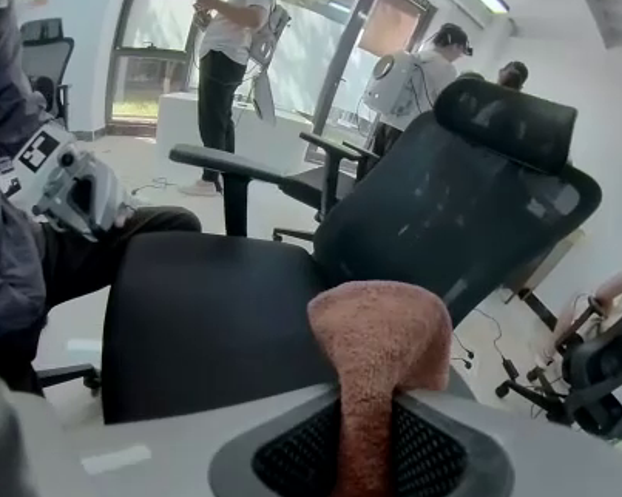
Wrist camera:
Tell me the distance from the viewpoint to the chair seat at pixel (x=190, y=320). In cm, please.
35.5 centimetres
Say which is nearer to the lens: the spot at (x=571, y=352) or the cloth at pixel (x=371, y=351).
the cloth at pixel (x=371, y=351)
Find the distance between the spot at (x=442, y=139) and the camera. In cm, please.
49.8 centimetres
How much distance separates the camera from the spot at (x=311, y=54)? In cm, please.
247.9 centimetres
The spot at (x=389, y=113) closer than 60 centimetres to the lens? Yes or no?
no
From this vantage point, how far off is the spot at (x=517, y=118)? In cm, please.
34.4 centimetres
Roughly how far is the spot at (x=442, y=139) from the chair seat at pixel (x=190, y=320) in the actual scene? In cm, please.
65.6 centimetres
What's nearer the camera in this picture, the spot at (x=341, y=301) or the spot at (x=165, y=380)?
the spot at (x=341, y=301)
